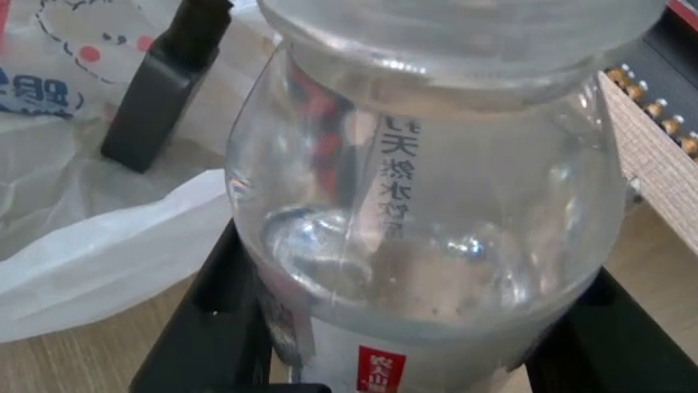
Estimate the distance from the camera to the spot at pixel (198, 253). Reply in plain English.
The depth is 9.5 inches.
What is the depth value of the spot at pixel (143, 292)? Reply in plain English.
About 9.0 inches from the camera.
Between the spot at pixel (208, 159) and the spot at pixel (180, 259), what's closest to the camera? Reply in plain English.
The spot at pixel (180, 259).
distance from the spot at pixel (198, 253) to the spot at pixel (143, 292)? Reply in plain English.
Looks like 1.4 inches.
